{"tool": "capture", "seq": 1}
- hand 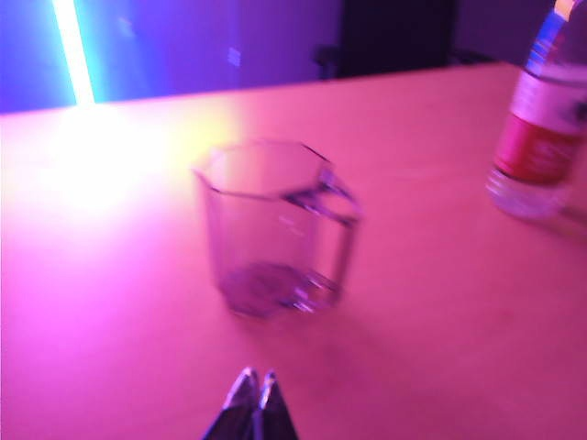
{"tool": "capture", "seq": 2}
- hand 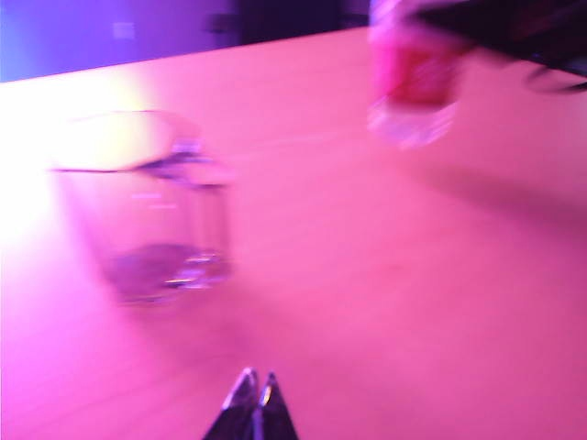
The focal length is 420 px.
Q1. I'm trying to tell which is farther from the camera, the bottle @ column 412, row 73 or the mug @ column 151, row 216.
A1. Between the bottle @ column 412, row 73 and the mug @ column 151, row 216, the object deeper in the scene is the bottle.

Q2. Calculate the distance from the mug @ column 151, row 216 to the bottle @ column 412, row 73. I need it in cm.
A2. The vector from the mug @ column 151, row 216 to the bottle @ column 412, row 73 has a length of 24.5cm.

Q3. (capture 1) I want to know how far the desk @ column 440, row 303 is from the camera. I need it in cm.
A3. The desk @ column 440, row 303 appears at a camera distance of 29.9cm.

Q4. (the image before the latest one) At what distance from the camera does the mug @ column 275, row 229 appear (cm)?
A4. The camera's distance to the mug @ column 275, row 229 comes out to 23.9cm.

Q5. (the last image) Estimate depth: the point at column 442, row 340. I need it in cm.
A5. The point at column 442, row 340 has a depth from the camera of 25.0cm.

